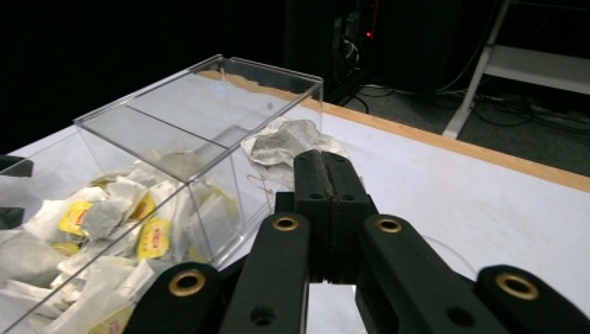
Q1. How far does the crumpled tea bag at [288, 142] lie from the point of view of this shot (inches)?
A1. 6

Q2. I'm wondering how far the crumpled tea bag at [288, 142] is from the box at [267, 68]. Answer in inches.
A2. 9

Q3. Depth check: is the spot at pixel [75, 78] in front of the box at [267, 68] from the camera's point of view? Yes or no?
A3. no

Q4. Which has the larger distance to the camera, the spot at pixel [583, 198] or the spot at pixel [489, 114]?
A4. spot at pixel [489, 114]

Q5. Taking 20 inches as the threshold, is the spot at pixel [164, 25] beyond it from the camera? Yes or no?
A5. yes

Q6. Say whether the spot at pixel [233, 114] is located less than 30 inches from the camera that shot this. Yes or no?
A6. yes

